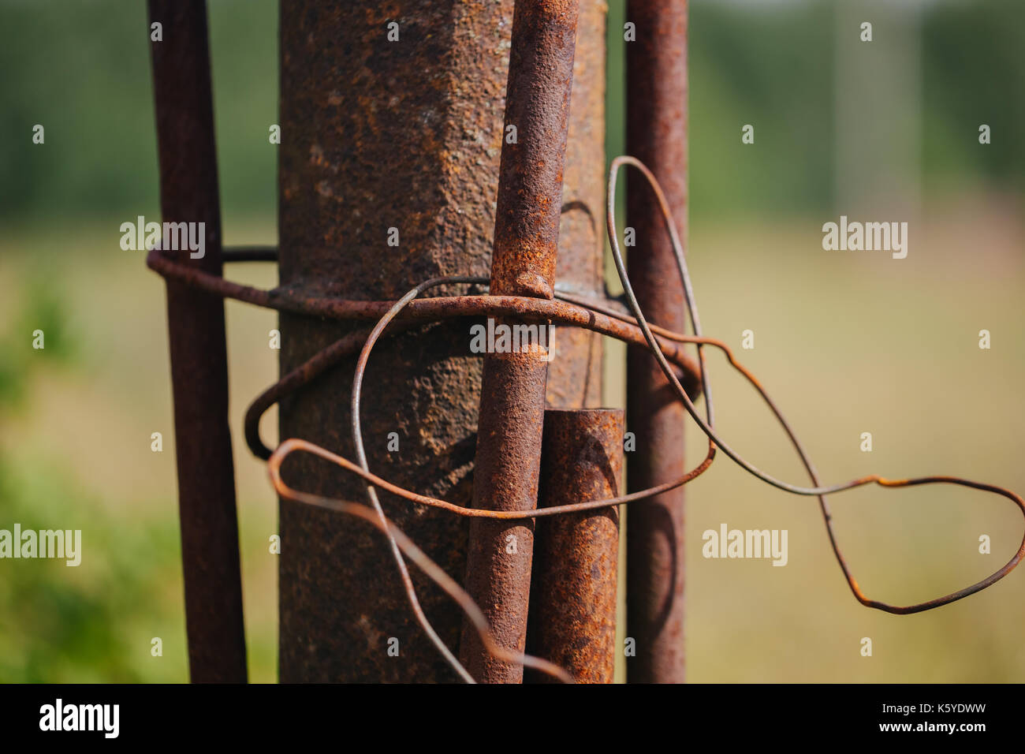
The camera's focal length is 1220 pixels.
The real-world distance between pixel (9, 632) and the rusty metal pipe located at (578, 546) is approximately 29.6 cm.
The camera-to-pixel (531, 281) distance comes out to 38.4 cm.
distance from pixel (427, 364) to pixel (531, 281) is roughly 4.3 cm
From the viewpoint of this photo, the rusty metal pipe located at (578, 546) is 38.8 cm away.
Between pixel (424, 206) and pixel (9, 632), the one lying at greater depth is pixel (9, 632).
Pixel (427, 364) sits 39.1 cm from the camera.
